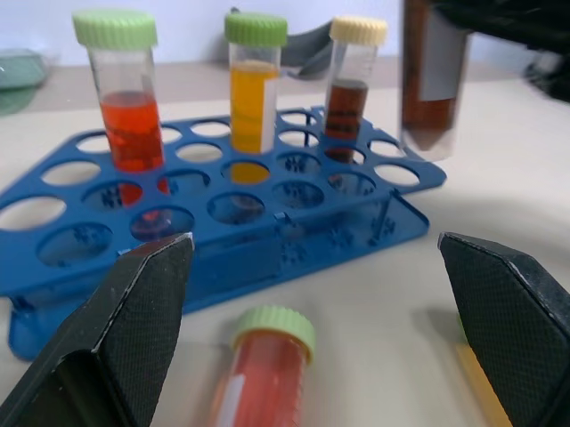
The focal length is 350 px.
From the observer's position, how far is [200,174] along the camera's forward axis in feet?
0.695

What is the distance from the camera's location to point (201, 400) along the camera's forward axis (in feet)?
0.456

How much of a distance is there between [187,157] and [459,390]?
21.5cm

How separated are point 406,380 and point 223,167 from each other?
152 millimetres

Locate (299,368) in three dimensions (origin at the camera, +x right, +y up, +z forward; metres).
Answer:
(0.004, -0.063, 0.143)

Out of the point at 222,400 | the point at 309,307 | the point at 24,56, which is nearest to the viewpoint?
the point at 222,400

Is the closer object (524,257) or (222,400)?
(524,257)

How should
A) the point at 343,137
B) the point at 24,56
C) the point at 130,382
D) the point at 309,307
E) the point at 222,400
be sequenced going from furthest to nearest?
the point at 24,56 > the point at 343,137 > the point at 309,307 > the point at 222,400 > the point at 130,382

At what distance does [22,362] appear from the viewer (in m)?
0.147

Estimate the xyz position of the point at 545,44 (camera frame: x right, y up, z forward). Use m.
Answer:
(0.096, 0.064, 0.132)

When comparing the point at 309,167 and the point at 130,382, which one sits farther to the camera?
the point at 309,167

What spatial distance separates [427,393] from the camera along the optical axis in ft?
0.490

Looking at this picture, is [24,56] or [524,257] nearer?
[524,257]

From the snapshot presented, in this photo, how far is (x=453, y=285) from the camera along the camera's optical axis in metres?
0.094

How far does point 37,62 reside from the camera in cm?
41.9

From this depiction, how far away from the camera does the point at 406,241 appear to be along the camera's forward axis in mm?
233

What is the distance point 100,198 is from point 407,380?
183 mm

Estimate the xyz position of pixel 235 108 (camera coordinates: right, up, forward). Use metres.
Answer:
(-0.034, 0.067, 0.225)

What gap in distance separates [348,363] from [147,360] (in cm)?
11.0

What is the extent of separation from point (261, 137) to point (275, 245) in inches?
3.11

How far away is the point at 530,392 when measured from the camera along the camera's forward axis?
6.5cm

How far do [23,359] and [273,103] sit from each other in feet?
0.611

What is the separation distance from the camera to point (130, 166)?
0.206 m
